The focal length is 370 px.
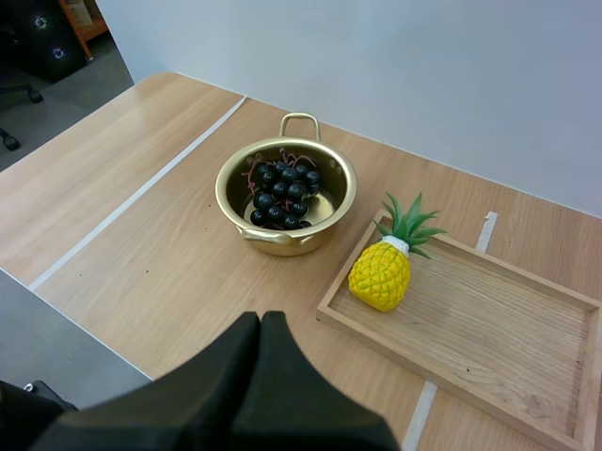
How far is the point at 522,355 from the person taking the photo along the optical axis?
36.4 cm

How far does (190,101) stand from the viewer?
0.663 meters

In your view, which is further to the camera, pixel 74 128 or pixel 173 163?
pixel 74 128

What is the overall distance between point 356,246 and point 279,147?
166 millimetres

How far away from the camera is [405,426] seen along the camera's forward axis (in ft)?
1.100

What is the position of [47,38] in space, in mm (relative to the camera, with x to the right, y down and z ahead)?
(-1327, -988, 1879)

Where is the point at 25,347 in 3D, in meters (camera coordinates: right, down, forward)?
(-0.884, 0.378, 1.152)

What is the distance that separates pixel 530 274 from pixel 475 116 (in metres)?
0.209

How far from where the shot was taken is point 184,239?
1.552 ft

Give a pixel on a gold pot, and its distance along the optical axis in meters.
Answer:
[287,194], 0.451 meters

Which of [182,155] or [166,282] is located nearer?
[166,282]

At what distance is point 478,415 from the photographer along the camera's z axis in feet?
1.110

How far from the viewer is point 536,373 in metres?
0.353

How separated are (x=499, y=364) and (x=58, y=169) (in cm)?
64.7

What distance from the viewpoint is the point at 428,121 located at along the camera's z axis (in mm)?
509

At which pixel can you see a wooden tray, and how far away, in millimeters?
(489, 333), 379 millimeters

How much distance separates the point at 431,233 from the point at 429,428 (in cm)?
19.2

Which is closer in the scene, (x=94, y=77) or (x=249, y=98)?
(x=249, y=98)

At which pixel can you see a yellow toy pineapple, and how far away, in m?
(383, 272), 0.361 m

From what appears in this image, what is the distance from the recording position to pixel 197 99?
66.4cm
